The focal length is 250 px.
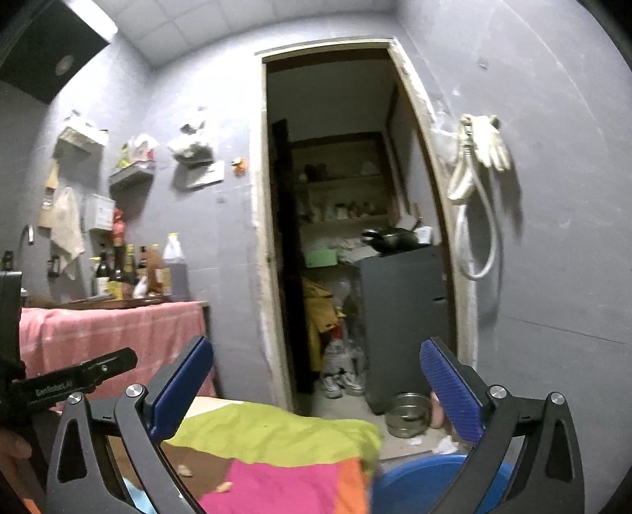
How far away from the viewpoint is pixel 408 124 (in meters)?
1.45

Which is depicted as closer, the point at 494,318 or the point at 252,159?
the point at 494,318

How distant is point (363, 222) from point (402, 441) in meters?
1.69

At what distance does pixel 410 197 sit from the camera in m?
1.77

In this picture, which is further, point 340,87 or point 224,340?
point 340,87

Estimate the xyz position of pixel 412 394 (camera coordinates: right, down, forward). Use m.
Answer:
(0.475, 0.662, 1.015)

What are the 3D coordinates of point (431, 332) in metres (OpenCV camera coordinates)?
(0.578, 0.370, 1.107)

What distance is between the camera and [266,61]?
1.00 metres

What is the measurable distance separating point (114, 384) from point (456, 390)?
1.969 feet

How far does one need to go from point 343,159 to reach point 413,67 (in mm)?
1351

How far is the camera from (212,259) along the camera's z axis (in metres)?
0.87

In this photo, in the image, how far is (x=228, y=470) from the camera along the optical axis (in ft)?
0.80

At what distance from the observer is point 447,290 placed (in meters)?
0.89

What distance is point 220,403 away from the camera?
45.7 cm

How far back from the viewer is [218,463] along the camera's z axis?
10.12 inches

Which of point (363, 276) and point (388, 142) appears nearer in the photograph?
point (363, 276)

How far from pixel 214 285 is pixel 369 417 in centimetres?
101.9
